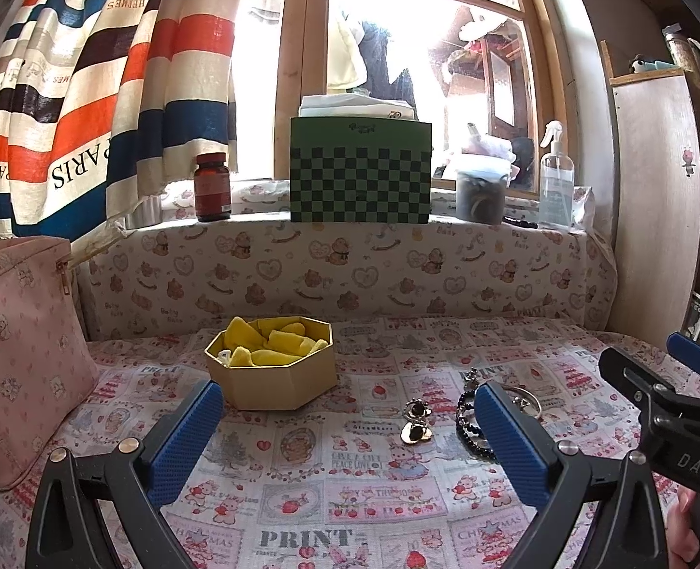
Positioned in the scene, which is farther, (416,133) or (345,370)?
(416,133)

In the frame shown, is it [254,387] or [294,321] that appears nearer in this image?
[254,387]

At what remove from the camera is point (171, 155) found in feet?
1.037

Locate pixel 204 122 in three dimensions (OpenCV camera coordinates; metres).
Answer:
(-0.198, -0.225, 0.330)

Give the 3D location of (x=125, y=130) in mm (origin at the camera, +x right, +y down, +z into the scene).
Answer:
(-287, -202, 262)

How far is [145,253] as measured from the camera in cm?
37.4

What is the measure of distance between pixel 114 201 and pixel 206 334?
0.218 metres

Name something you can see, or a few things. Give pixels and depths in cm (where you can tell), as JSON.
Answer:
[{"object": "green checkered tissue box", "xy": [360, 172], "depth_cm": 33.8}, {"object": "pink fabric bag", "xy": [15, 351]}, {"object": "cream octagonal jewelry box", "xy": [271, 375], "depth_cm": 21.3}, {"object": "brown bottle", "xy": [213, 188], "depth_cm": 37.9}]

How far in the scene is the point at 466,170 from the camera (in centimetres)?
40.5

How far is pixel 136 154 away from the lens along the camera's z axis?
278 millimetres

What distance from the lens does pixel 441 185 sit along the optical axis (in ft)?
1.612

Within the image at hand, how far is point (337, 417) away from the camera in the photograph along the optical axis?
0.723 feet

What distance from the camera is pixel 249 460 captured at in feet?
0.578

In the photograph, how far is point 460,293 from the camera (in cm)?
42.3

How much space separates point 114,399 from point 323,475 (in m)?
0.231

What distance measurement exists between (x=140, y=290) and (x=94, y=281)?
0.338 ft

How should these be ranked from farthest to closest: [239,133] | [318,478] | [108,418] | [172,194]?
[239,133], [172,194], [108,418], [318,478]

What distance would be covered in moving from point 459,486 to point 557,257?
1.376 feet
